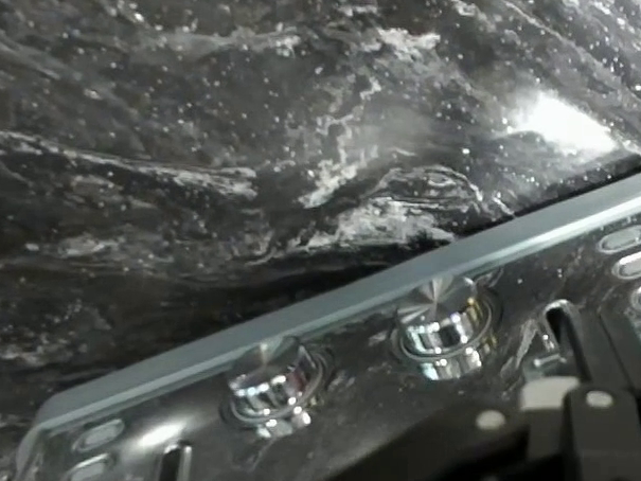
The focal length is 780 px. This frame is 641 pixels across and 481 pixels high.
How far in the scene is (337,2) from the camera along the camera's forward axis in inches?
9.95

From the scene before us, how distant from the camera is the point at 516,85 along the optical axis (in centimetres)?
26.4

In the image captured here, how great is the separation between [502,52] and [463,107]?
0.02 m

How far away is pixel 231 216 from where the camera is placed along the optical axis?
0.28 m

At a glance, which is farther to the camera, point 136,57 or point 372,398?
point 136,57

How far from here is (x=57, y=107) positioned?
0.878 ft

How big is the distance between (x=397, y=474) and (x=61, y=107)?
0.658ft

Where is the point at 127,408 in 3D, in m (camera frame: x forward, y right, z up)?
(0.273, -0.063, -0.057)

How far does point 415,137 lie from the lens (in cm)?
27.0

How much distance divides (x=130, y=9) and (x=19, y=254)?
94mm

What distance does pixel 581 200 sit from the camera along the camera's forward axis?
0.27m

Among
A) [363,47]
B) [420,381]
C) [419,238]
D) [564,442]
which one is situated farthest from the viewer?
[419,238]

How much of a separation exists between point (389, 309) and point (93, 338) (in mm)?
113

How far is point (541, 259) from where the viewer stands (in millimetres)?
249

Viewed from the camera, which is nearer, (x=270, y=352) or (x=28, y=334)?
(x=270, y=352)

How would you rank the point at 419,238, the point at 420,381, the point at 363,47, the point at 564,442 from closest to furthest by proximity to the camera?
the point at 564,442 → the point at 420,381 → the point at 363,47 → the point at 419,238

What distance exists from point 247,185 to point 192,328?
6.0cm

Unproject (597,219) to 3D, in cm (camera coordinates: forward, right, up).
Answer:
(25.4, 9.4, 0.7)

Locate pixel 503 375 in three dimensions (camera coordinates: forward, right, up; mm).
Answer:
(219, 53, -39)

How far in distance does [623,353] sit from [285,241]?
0.16m

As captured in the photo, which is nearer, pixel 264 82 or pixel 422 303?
pixel 422 303

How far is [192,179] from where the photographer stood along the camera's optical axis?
0.906 ft

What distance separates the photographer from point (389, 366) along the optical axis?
24.1 cm
